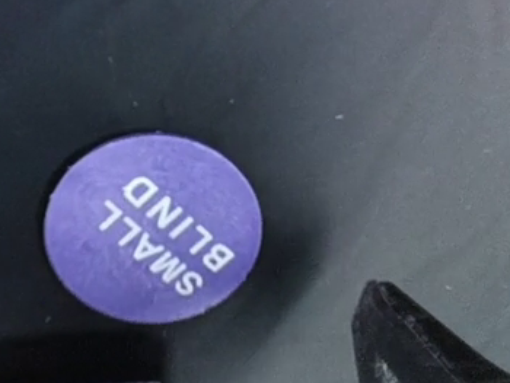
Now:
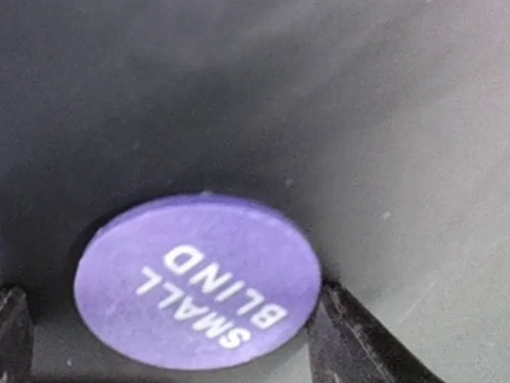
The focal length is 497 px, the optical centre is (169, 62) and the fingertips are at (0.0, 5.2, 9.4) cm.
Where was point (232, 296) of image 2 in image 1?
[184, 233]
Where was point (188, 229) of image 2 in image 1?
[144, 159]
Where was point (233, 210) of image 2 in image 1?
[182, 140]
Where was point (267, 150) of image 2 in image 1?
[208, 82]
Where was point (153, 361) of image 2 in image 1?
[115, 313]
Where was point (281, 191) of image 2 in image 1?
[222, 121]
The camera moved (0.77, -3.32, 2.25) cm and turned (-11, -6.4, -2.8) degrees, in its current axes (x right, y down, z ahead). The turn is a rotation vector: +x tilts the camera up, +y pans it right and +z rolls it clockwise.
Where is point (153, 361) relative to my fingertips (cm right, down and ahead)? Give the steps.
Same point in image 1: (115, 313)
Lens distortion: too large to triangulate
Depth by eye ≈ 9.2 cm
Right of the camera ≈ -0.3 cm
Down from the camera ≈ 6.4 cm
From the fingertips = (right, down, depth) - fingertips = (-0.3, 6.4, 9.2) - (0.0, 5.2, 9.4) = (-0.3, 1.2, -0.2) cm
Is that point where the fingertips would close? maybe
